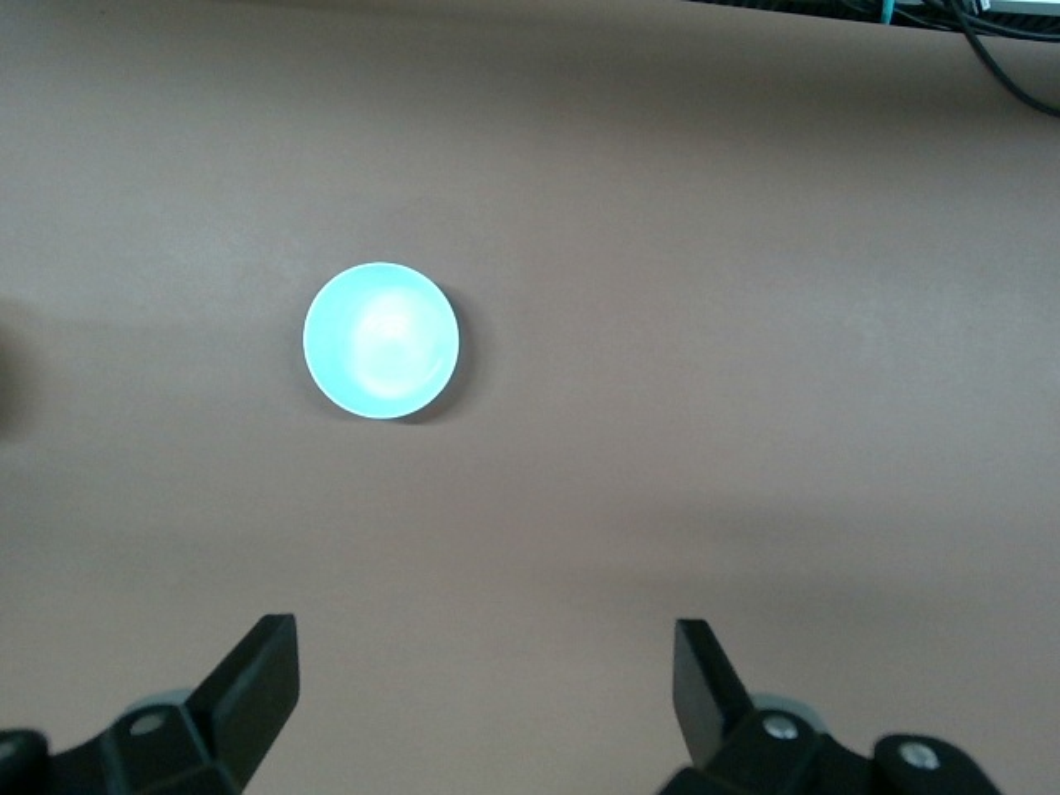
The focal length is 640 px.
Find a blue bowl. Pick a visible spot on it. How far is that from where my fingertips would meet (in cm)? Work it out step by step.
Where the fingertips would meet: pixel (492, 633), depth ~ 16.4 cm
Blue bowl: pixel (381, 338), depth ~ 53.1 cm
Ahead = object depth - fingertip depth = 53.1 - 16.4 = 36.7 cm
Right of the fingertips ~ -11.5 cm
Down from the fingertips ~ -11.1 cm
Total distance = sqrt(ahead**2 + right**2 + down**2) = sqrt(36.7**2 + (-11.5)**2 + (-11.1)**2) = 40.0 cm
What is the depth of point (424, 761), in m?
0.549
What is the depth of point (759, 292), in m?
0.539
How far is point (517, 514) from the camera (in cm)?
54.3
